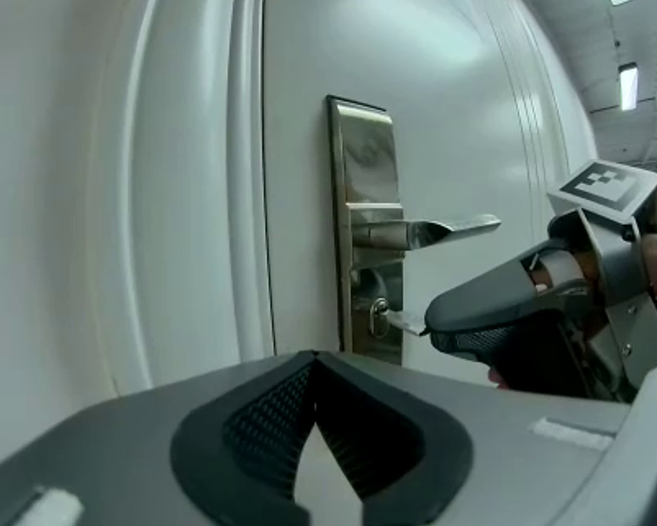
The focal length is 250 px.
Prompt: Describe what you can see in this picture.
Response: A hand-held gripper with a square black-and-white marker on it is at a key in the lock of a pale door, below a shiny metal handle, while another gripper's dark jaws fill the bottom of the view.

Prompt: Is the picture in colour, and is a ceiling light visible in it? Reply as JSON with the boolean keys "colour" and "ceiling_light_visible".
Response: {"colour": true, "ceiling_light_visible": true}

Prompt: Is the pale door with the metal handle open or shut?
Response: The door looks shut.

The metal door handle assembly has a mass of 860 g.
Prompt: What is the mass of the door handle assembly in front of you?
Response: The door handle assembly has a mass of 860 g.

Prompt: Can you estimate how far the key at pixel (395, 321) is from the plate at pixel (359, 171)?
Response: 13.8cm.

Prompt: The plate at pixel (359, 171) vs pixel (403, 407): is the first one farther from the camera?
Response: Yes.

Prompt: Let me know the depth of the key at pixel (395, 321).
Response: 22.2cm.

